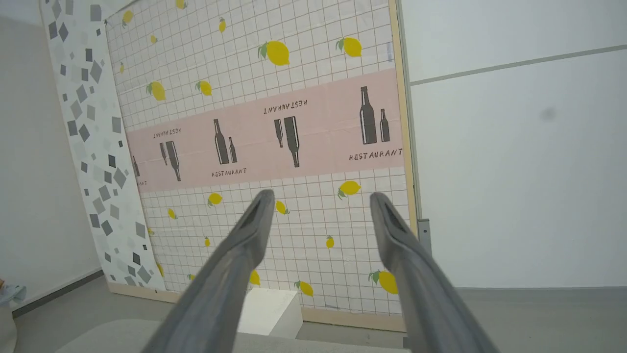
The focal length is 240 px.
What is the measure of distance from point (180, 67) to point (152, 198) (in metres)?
0.638

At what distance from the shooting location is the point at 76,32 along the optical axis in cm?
117.4

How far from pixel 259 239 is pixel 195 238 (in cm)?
120.5

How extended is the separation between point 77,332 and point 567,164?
223.8 cm

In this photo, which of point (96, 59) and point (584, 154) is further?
point (96, 59)

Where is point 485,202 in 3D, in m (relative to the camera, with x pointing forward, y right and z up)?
(0.885, 0.635, -0.100)

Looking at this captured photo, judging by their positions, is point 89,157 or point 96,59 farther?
point 89,157

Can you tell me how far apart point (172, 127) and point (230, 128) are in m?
0.309

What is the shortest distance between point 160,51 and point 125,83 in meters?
0.273

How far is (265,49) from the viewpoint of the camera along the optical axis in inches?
34.09

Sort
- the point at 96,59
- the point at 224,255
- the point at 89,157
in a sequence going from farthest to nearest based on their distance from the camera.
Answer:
the point at 89,157 > the point at 96,59 > the point at 224,255

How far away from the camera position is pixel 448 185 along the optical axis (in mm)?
916

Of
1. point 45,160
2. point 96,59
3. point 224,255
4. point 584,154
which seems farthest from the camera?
point 45,160

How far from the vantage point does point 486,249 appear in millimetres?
909

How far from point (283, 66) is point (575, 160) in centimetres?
104.0

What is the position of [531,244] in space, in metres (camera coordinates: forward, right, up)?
(0.856, 0.792, -0.254)

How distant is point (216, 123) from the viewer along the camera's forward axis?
98.2 cm

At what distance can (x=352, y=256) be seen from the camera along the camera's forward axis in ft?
2.905

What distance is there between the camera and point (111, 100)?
1158mm

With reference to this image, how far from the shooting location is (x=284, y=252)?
38.58 inches

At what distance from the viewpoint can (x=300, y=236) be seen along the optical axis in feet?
3.100

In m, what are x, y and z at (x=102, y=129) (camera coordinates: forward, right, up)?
(1.214, -1.088, 0.234)

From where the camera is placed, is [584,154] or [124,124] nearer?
[584,154]
